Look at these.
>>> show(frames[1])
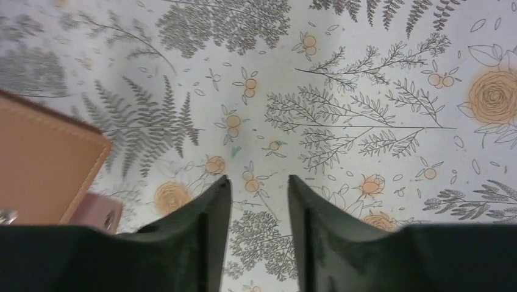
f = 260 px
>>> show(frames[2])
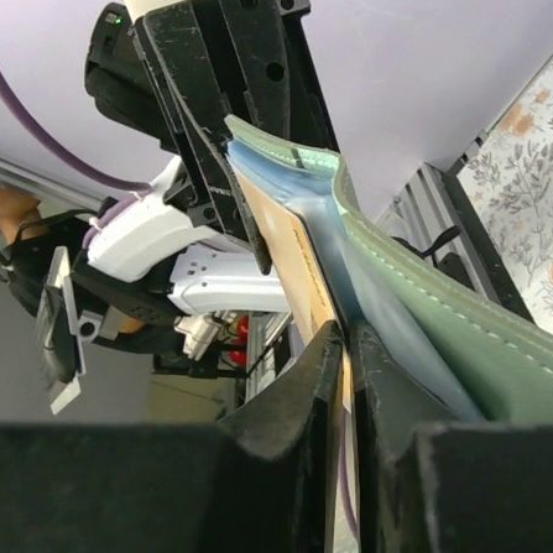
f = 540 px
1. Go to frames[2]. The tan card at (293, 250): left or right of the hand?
Left.
